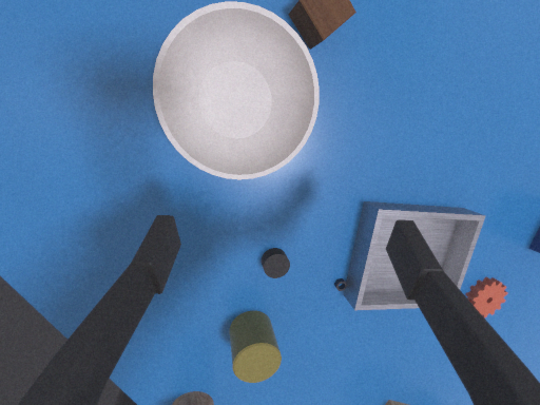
How far from the camera would you say the tray @ 438,234 is? No need to be exact. -> 26 centimetres
Depth reading at the cap @ 275,263? No need to be exact. -> 22 centimetres
Which has more distance from the camera: the gear @ 487,295 or the cylinder @ 253,347? -> the gear
What is the direct line distance between the gear @ 487,295 and the cap @ 275,263? No need to be exact. -> 23 centimetres
Estimate, in the real 3D scene, the distance from the cube @ 320,18 to pixel 131,82. No need to be exact. -> 12 centimetres
In this picture, how far from the camera is the cube @ 320,18? No need to be exact. -> 16 centimetres
How far away does the nut @ 342,286 sit from the point where this was shot? No need to be exact. -> 25 centimetres
Next, the distance between the nut @ 342,286 and the tray @ 438,234. No need to be exact. -> 10 centimetres
